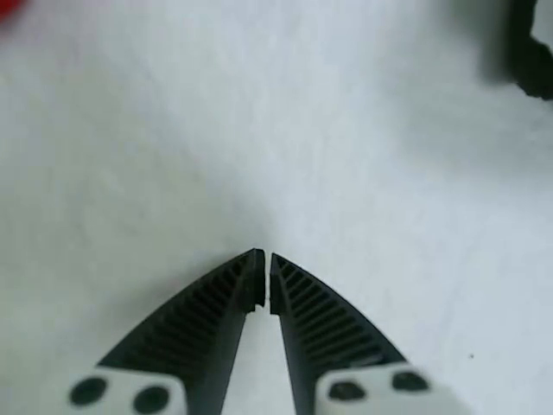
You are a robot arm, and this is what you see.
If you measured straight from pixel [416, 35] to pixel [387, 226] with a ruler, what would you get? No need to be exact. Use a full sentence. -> A string stretched from pixel [416, 35] to pixel [387, 226] would measure 65 mm.
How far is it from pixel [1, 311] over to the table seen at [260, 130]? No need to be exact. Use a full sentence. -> Going straight from pixel [1, 311] to the table seen at [260, 130] covers 97 mm.
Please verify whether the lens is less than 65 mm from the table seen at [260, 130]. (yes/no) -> no
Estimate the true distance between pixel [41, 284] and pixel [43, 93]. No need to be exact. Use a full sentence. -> As the crow flies, pixel [41, 284] to pixel [43, 93] is 58 mm.
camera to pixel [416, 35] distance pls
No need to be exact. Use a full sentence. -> The distance between the lens and pixel [416, 35] is 131 mm.
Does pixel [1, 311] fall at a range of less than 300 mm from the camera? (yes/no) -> yes
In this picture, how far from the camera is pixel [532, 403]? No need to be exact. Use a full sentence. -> The range from the camera to pixel [532, 403] is 144 mm.
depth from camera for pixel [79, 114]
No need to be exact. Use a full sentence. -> The camera sees pixel [79, 114] at a depth of 118 mm.
